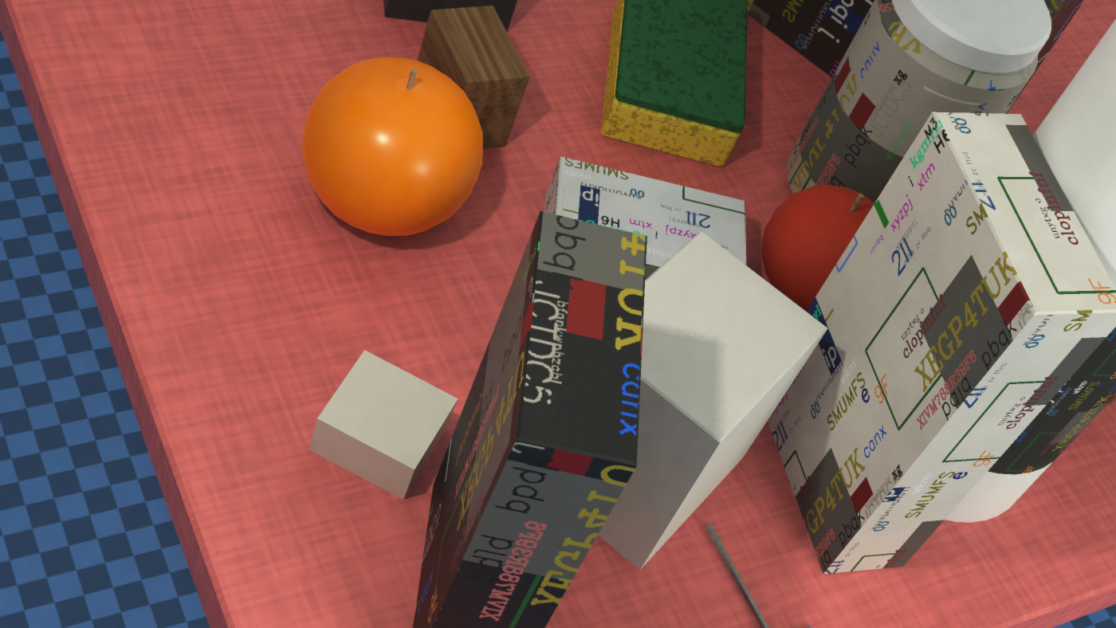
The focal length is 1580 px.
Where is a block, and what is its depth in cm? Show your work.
Pixel: (383, 424)
Opposite edges: (332, 397), (433, 450)
Size in pixels = √((433 - 332)² + (450 - 397)²) = 114 px
True size ≈ 4.5 cm
Depth = focal length · true size / size in pixels = 1580 · 4.5 / 114 = 62.4 cm
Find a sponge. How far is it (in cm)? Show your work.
Pixel: (677, 76)
Opposite edges: (606, 80), (745, 83)
Size in pixels = √((745 - 606)² + (83 - 80)²) = 139 px
True size ≈ 7.0 cm
Depth = focal length · true size / size in pixels = 1580 · 7.0 / 139 = 79.6 cm
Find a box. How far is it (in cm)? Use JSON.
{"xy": [703, 386], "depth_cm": 57.3}
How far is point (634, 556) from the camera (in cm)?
62.8
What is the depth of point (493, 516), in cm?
47.8
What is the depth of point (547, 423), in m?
0.45
